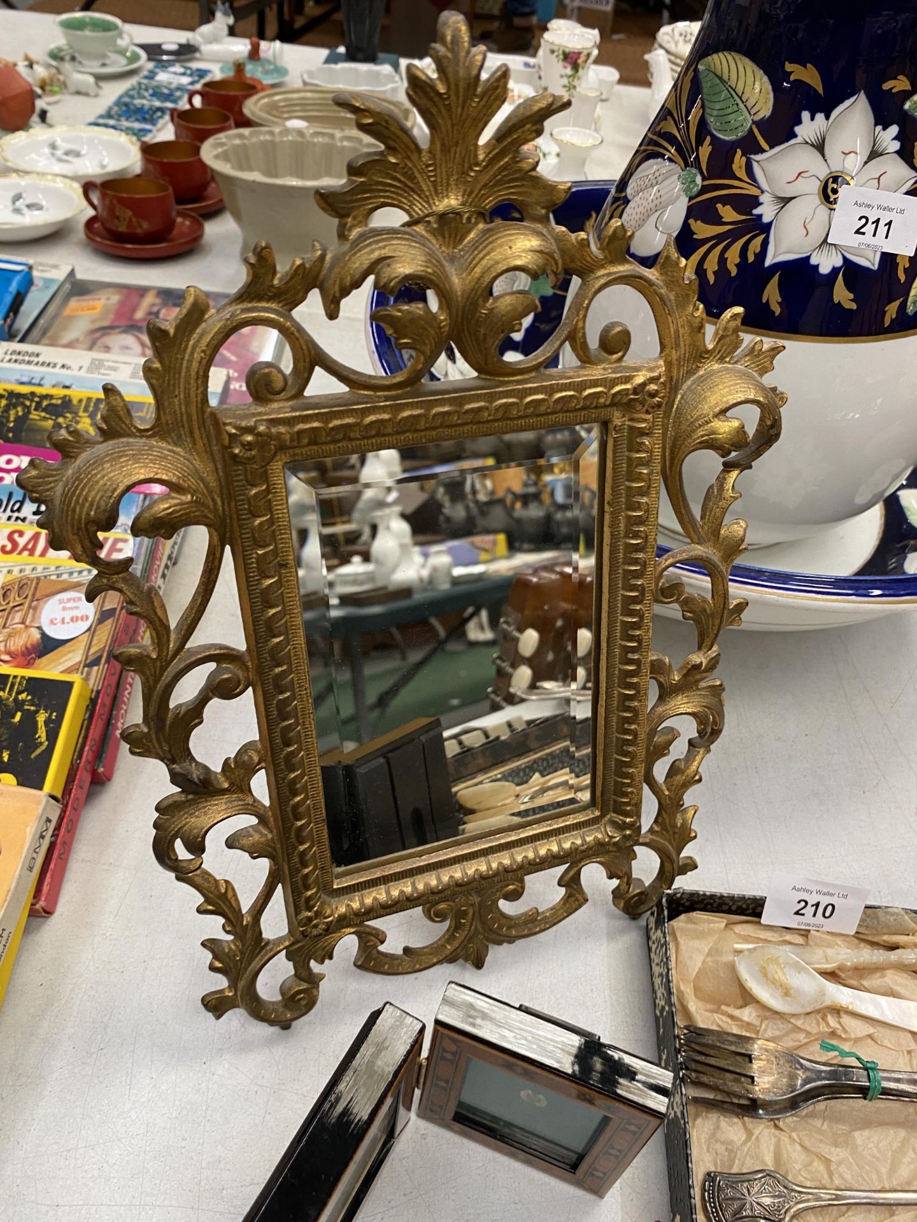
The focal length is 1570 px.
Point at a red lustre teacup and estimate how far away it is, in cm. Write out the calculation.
Location: (132, 208)
Opposite edges: (83, 193), (174, 217)
Size in pixels = sqrt((174 - 83)**2 + (217 - 193)**2) = 94 px
True size ~ 10.4 cm
Distance from the camera = focal length * true size / size in pixels = 1570 * 10.4 / 94 = 173.7 cm
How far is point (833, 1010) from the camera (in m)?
1.200
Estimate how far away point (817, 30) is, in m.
1.141
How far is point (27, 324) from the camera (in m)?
1.581
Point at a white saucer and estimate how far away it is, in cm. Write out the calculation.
Location: (107, 65)
Opposite edges: (48, 56), (147, 61)
Size in pixels = sqrt((147 - 48)**2 + (61 - 56)**2) = 99 px
True size ~ 13.9 cm
Distance from the camera = focal length * true size / size in pixels = 1570 * 13.9 / 99 = 220.4 cm
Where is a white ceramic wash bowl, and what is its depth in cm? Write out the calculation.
Location: (280, 182)
Opposite edges: (204, 163), (342, 181)
Size in pixels = sqrt((342 - 204)**2 + (181 - 163)**2) = 139 px
True size ~ 14.9 cm
Distance from the camera = focal length * true size / size in pixels = 1570 * 14.9 / 139 = 168.3 cm
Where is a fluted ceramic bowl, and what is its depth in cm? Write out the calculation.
Location: (308, 109)
Opposite edges: (242, 107), (413, 114)
Size in pixels = sqrt((413 - 242)**2 + (114 - 107)**2) = 171 px
True size ~ 20.0 cm
Distance from the camera = focal length * true size / size in pixels = 1570 * 20.0 / 171 = 183.6 cm
